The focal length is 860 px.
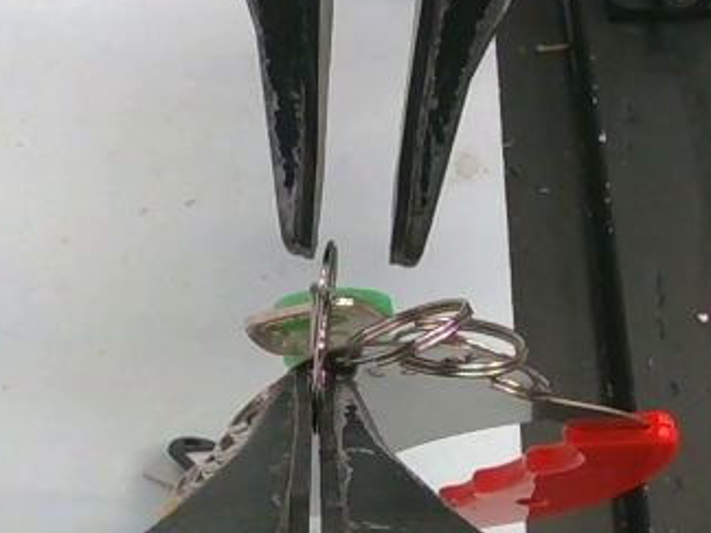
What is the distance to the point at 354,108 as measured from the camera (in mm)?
393

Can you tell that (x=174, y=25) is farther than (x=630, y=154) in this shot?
Yes

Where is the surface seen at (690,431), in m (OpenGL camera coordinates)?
(0.123, -0.061, -0.317)

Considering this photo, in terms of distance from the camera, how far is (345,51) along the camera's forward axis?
408 millimetres

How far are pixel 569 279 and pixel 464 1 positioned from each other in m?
0.253

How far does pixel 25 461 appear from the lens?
1.049 ft

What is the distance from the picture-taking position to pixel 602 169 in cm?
37.3

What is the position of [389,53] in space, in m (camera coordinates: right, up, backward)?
(0.016, 0.100, -0.408)

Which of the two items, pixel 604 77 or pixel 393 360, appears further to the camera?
pixel 604 77

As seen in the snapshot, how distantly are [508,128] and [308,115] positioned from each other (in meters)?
0.282

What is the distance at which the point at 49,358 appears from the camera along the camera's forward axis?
13.33 inches

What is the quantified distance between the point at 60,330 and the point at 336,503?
0.280 m

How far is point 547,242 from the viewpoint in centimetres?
36.9

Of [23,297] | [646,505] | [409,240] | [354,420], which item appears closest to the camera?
[354,420]

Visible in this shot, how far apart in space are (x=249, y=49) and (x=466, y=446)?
213 millimetres

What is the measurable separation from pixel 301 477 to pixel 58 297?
27.7cm

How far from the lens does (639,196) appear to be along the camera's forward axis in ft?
1.196

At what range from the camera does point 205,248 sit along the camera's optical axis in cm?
36.0

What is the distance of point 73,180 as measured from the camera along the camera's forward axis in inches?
14.85

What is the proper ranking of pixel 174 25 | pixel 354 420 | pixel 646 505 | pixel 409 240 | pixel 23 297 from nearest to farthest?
pixel 354 420
pixel 409 240
pixel 646 505
pixel 23 297
pixel 174 25

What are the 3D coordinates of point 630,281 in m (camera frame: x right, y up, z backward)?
(0.110, -0.006, -0.346)

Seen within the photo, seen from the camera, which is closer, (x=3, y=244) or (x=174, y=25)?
(x=3, y=244)

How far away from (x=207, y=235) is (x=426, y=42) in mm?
250
